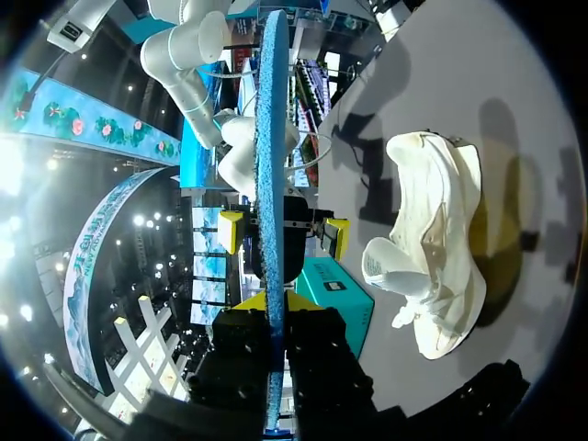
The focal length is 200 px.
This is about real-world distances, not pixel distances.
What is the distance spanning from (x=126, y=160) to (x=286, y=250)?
543.6cm

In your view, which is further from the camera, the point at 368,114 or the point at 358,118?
the point at 358,118

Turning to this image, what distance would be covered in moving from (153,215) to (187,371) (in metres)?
5.723

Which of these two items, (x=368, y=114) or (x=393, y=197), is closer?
(x=393, y=197)

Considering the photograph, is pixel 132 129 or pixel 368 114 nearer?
pixel 368 114

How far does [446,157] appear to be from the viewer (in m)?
0.144

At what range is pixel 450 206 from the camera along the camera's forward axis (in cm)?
13.8

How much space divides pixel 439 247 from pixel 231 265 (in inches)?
270.95

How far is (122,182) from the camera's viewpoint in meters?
3.462

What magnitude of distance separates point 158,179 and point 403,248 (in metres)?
5.872

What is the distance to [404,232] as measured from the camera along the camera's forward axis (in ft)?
0.634

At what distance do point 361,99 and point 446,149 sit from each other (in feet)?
1.293

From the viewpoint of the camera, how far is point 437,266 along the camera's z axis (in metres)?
0.137

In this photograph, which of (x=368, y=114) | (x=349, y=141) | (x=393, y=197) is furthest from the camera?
(x=349, y=141)

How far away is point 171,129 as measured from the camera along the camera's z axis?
479.0 centimetres

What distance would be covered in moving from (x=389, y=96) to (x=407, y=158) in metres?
0.258

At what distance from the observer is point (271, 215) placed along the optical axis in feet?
0.211

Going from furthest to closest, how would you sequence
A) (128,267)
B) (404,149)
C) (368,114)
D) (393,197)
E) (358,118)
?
(128,267)
(358,118)
(368,114)
(393,197)
(404,149)

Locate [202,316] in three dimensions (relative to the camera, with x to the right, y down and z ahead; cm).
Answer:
(-326.0, 371.2, 631.2)

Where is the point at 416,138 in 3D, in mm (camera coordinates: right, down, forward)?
(138, -87, 161)

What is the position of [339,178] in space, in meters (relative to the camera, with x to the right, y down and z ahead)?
(0.185, -0.147, 0.667)

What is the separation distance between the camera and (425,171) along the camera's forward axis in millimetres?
154

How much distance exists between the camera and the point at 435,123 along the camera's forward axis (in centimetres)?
21.0
